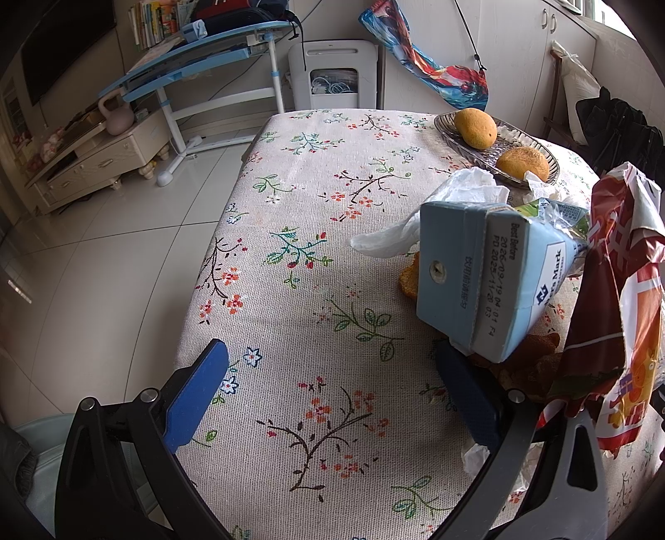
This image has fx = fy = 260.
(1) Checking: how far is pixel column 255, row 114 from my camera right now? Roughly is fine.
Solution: 1127 mm
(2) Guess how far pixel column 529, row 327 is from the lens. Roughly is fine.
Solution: 64 mm
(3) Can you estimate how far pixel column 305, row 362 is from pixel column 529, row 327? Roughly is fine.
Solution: 93 mm
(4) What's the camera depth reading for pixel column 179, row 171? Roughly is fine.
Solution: 1041 mm
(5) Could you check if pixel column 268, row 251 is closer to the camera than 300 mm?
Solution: yep
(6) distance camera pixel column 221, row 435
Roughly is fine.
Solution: 89 mm
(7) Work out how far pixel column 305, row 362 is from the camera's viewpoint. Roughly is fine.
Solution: 111 mm
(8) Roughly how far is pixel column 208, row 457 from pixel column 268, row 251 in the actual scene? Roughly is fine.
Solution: 117 mm
